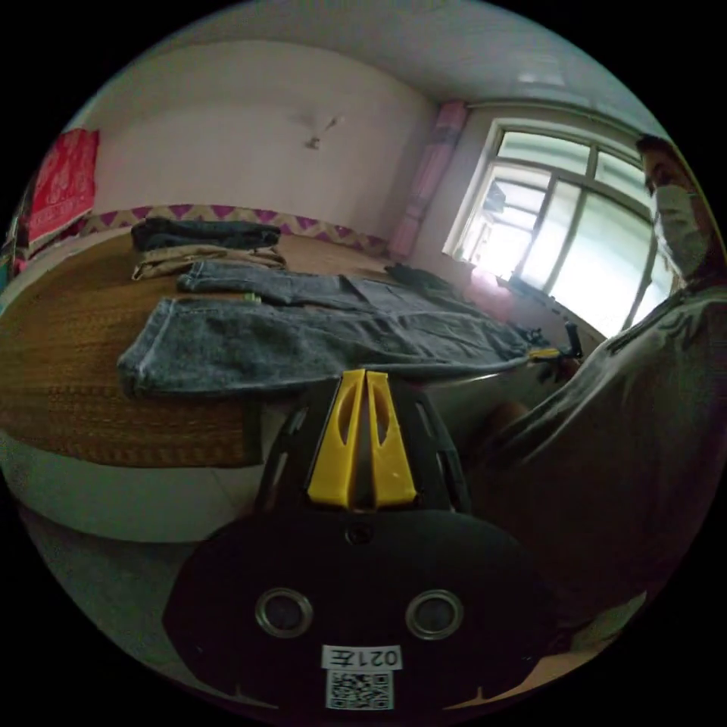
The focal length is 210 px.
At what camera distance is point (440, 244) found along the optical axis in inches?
84.32

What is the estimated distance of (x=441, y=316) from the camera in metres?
0.660

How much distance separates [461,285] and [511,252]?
662 mm

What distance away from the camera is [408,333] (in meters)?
0.511

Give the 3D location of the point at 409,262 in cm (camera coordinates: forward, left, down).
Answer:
(249.7, -51.8, -138.6)

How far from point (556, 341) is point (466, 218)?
160.6 cm

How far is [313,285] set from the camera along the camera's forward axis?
55.4cm

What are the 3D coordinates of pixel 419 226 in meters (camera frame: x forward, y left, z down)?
(2.253, -0.625, -1.785)

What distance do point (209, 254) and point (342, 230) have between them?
2358 millimetres

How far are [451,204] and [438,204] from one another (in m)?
0.195

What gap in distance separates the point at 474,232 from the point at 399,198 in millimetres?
1119

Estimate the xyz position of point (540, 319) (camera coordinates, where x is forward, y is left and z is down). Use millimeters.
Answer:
(1441, -1464, -435)

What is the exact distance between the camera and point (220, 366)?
19.9cm

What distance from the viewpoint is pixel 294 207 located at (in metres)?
1.892

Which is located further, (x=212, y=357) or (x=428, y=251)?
(x=428, y=251)

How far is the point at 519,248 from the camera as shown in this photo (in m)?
1.600

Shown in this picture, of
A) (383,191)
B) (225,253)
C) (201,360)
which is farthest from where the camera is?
(383,191)

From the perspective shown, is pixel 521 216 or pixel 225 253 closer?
pixel 225 253

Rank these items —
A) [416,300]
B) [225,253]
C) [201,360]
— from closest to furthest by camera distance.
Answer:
[201,360] < [225,253] < [416,300]

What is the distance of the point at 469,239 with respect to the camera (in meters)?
1.982

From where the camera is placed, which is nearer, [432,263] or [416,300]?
[416,300]

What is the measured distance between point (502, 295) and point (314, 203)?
86.38 inches

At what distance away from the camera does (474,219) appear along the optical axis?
184.5 cm
